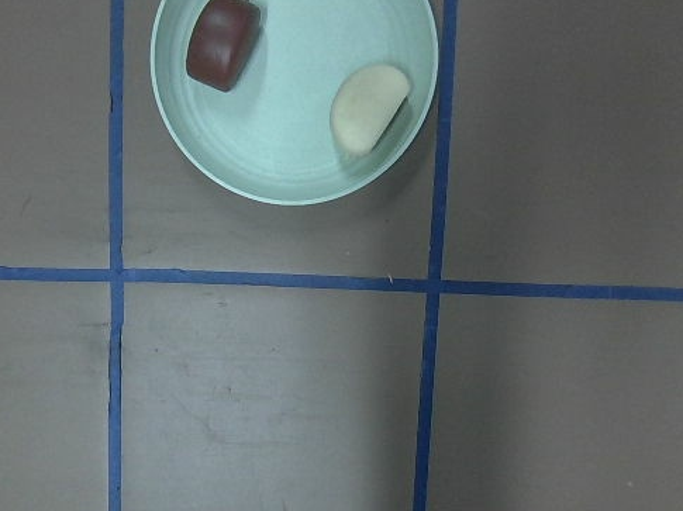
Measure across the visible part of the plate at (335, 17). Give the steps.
Physical size ≈ 19.6 cm
Edges: (152, 83), (434, 83)
Size in pixels = 434 - 152 = 282 px
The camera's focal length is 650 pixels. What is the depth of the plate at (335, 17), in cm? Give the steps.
Depth = focal length · physical size / size in pixels = 650 · 19.6 / 282 = 45.2 cm
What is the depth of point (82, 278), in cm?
50.0
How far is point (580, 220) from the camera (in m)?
0.480
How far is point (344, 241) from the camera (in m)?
0.489
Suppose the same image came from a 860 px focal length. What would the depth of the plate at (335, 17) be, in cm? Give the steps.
Depth = focal length · physical size / size in pixels = 860 · 19.6 / 282 = 59.8 cm
